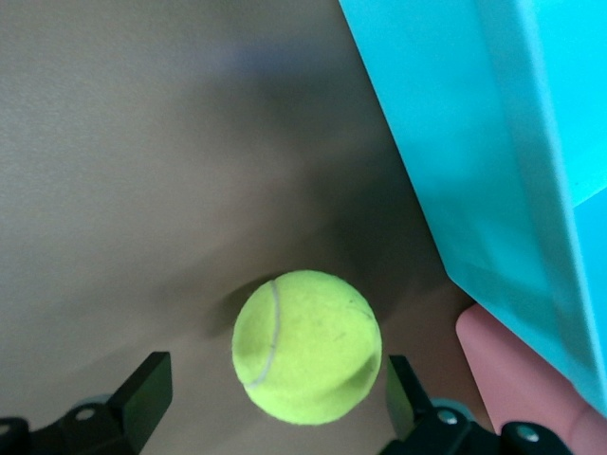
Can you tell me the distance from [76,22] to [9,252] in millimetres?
96

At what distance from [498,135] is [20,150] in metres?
0.171

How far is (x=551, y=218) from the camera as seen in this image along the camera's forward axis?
10.0cm

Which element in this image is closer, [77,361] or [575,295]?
[575,295]

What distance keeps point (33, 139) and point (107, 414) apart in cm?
10.8

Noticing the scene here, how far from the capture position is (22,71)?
0.447 feet

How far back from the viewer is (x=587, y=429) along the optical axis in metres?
0.141

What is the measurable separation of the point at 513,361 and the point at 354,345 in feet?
0.306

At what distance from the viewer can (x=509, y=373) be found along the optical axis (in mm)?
183

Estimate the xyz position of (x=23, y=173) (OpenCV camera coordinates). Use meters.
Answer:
(-0.113, -0.022, 0.145)

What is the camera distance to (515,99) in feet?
0.297

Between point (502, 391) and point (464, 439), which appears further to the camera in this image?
point (502, 391)

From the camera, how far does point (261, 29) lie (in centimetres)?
15.4

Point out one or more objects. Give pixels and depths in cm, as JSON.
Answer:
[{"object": "blue bin", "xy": [455, 161], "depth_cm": 13.4}, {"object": "tennis ball", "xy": [305, 346], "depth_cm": 13.9}]

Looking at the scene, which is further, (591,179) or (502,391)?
(591,179)

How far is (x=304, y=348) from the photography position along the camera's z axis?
13.9 centimetres

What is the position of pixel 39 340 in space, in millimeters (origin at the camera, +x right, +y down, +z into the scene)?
(-120, 50, 163)

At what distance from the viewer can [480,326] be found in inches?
8.15
